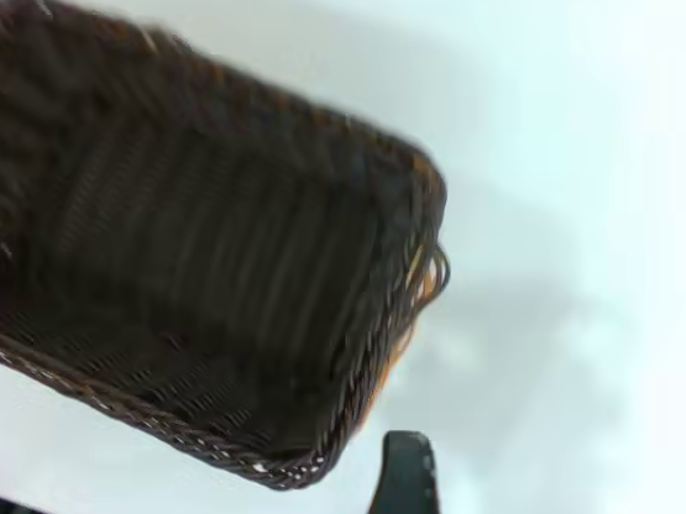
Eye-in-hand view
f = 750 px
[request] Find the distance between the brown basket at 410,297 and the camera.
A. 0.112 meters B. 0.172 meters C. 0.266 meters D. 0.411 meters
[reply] D.
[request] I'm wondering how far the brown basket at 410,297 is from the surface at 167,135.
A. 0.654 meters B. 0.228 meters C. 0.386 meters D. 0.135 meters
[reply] B.
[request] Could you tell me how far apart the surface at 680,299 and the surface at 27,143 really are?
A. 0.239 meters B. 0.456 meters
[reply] B.
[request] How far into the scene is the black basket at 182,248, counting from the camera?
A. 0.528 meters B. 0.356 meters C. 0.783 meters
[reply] A.
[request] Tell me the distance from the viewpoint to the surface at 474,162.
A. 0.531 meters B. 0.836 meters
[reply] A.
